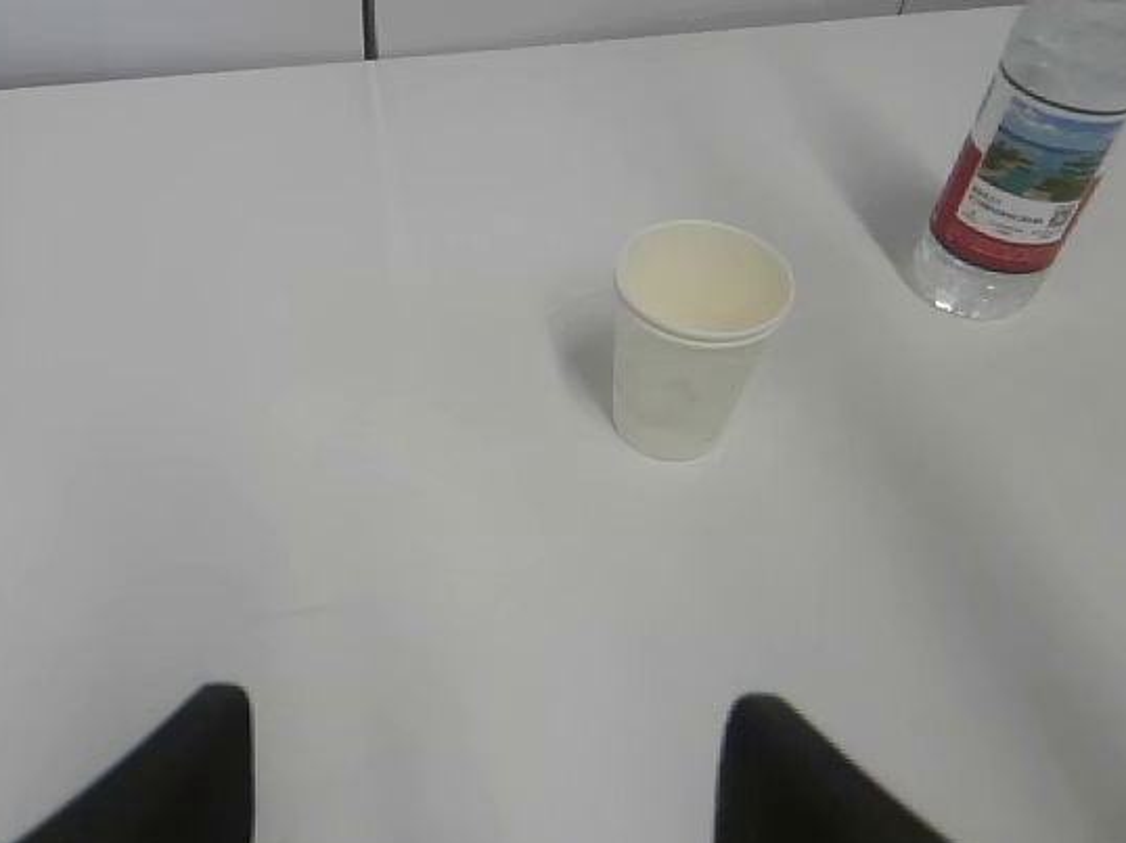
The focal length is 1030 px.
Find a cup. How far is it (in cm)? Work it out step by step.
Pixel: (702, 287)
Endpoints: (622, 434), (734, 228)
Apparent size = √((734 − 622)² + (434 − 228)²) = 234 px
Real size ≈ 9.9 cm
Depth = focal length × real size ÷ apparent size = 1030 × 9.9 ÷ 234 = 43.6 cm
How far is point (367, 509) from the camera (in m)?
0.441
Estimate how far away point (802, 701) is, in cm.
38.3
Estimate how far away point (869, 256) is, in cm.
55.9
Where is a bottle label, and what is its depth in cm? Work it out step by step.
Pixel: (1024, 178)
Endpoints: (985, 267), (1058, 105)
Apparent size = √((1058 − 985)² + (267 − 105)²) = 178 px
Real size ≈ 8.1 cm
Depth = focal length × real size ÷ apparent size = 1030 × 8.1 ÷ 178 = 46.9 cm
